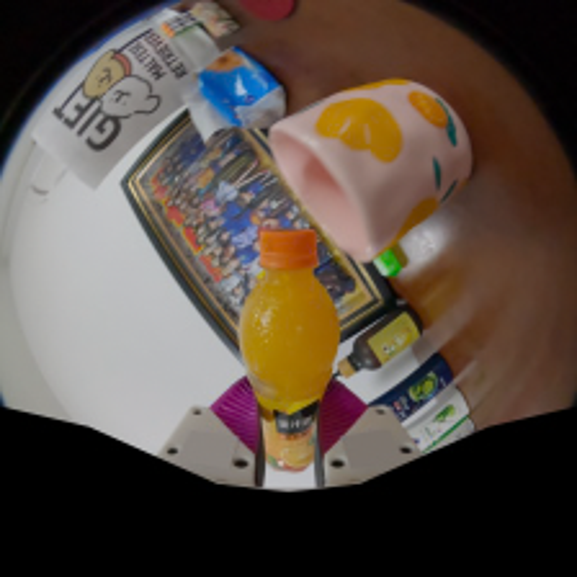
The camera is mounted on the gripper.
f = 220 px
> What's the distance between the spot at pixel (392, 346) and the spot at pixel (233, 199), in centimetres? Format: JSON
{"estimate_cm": 39.8}
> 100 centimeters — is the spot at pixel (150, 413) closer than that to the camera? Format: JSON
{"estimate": true}
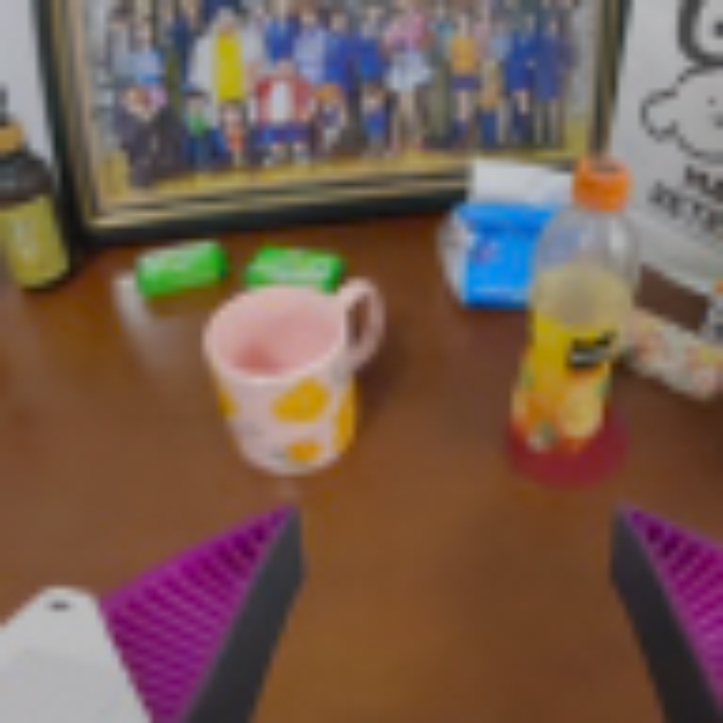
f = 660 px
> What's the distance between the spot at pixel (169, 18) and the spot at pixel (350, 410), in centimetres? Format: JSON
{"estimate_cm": 41.3}
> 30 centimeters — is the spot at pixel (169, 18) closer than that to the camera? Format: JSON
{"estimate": false}
